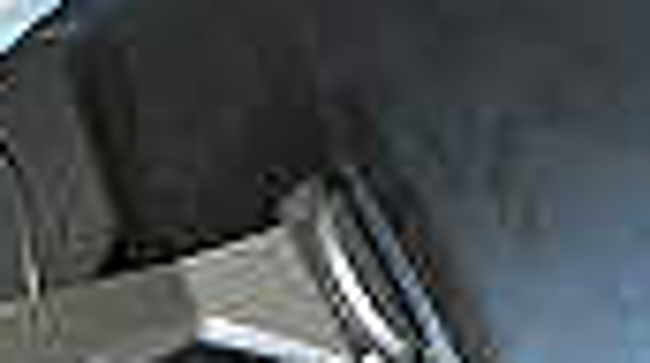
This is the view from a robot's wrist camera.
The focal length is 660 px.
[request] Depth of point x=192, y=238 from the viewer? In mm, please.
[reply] Looks like 514 millimeters.
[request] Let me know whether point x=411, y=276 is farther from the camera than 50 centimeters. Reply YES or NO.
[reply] NO.
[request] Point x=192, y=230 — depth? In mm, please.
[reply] The camera is 515 millimeters from point x=192, y=230.
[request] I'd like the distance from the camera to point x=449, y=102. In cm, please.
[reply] About 41.0 centimeters from the camera.
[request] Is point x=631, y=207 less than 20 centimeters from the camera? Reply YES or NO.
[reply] NO.
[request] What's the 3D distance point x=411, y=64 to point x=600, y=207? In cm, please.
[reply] approx 14.8 centimeters
